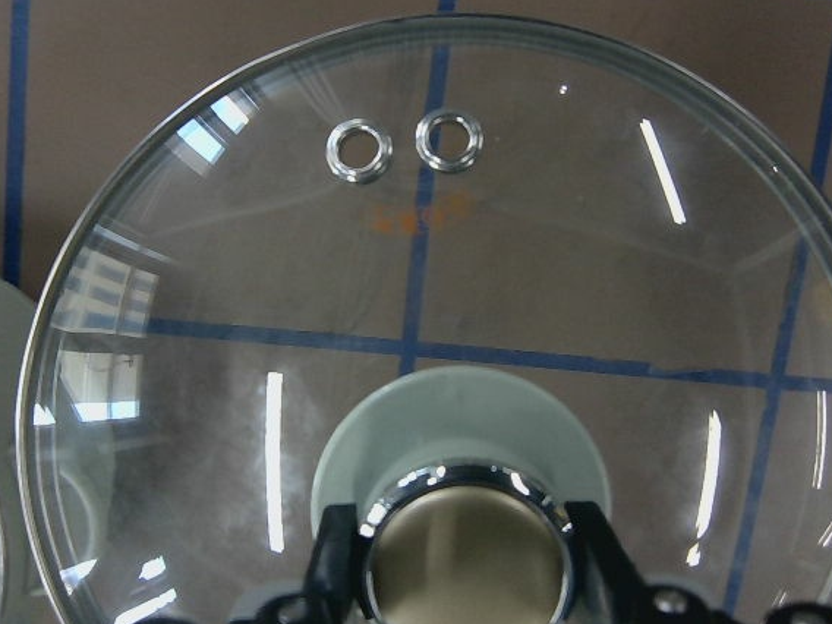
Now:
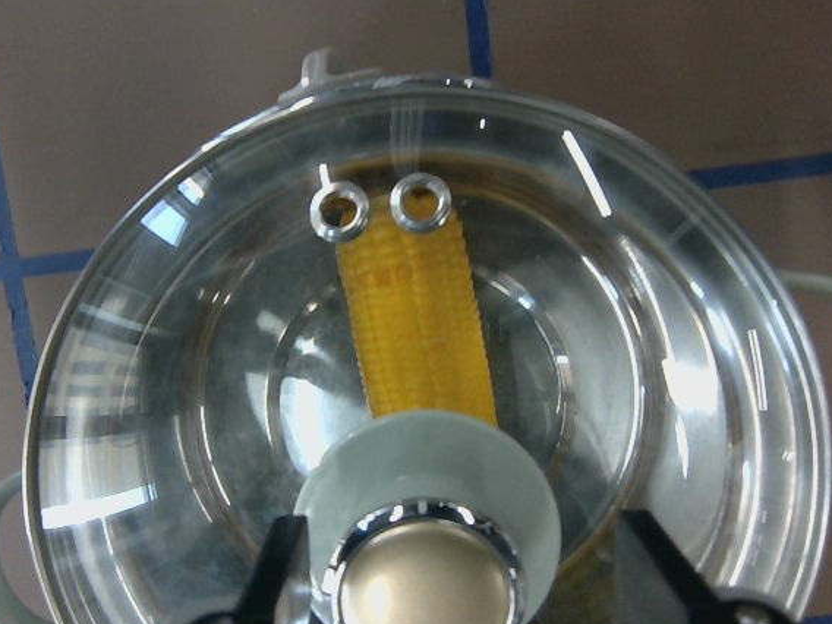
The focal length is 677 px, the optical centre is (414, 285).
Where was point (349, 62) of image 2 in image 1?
out of view
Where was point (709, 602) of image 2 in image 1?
on the gripper
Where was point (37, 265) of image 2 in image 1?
out of view
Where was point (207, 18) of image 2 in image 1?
out of view
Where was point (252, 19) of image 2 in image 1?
out of view
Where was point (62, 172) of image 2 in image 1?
out of view
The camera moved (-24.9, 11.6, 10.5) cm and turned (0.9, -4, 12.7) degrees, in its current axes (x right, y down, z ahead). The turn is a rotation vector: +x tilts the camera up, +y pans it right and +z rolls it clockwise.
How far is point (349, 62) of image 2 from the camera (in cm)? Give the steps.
Same point in image 1: out of view, so can't triangulate
Estimated depth ≈ 31.7 cm
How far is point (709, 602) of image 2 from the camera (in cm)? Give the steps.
Same point in image 1: it moves with the camera, so can't triangulate
Estimated depth ≈ 11.2 cm
